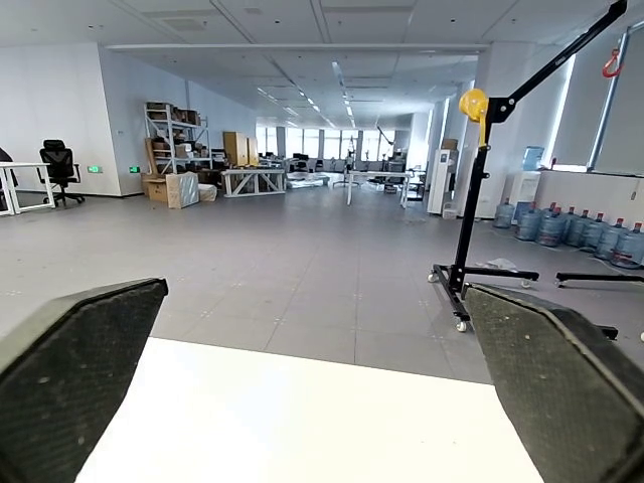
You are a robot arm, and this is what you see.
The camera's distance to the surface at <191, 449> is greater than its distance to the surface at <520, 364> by two hundred thirty-six millimetres.
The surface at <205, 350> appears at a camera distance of four hundred fifty-one millimetres.
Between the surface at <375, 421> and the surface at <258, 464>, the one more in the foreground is the surface at <258, 464>.
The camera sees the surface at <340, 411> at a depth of three hundred fifty-eight millimetres.
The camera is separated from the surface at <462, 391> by three hundred ninety-four millimetres.
